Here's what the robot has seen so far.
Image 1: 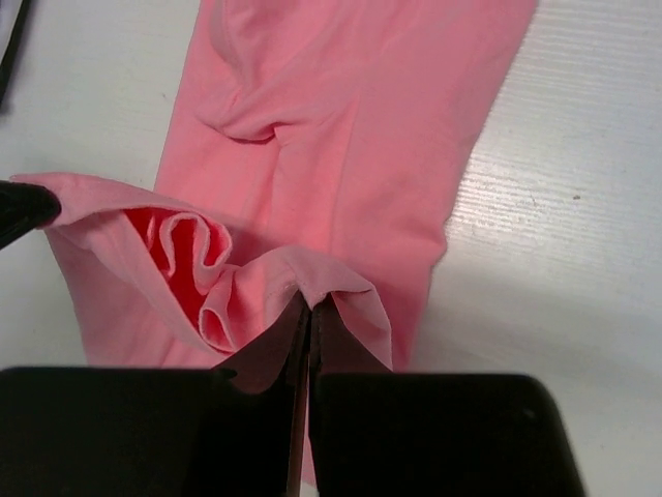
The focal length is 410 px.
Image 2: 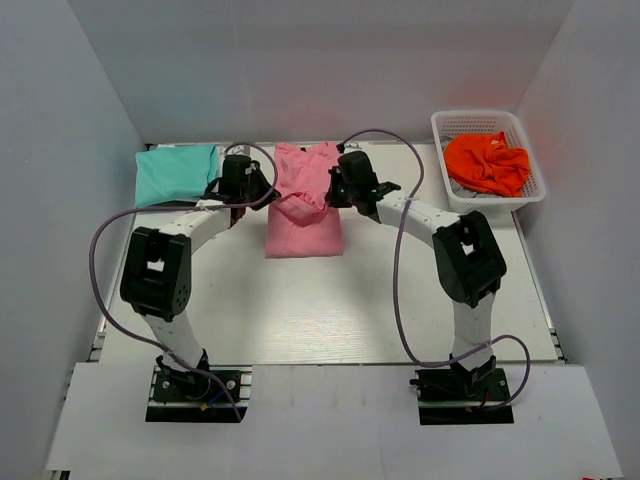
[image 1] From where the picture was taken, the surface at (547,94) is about 20.6 centimeters away.
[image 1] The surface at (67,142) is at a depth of 31.0 centimeters.
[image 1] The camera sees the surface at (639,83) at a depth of 19.3 centimeters.
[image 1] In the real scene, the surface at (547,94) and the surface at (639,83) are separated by 4.0 centimeters, point to point.
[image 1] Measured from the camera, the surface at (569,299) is 20.4 centimeters away.
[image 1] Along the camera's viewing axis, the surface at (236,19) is 23.6 centimeters out.
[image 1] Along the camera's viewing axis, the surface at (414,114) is 21.3 centimeters out.
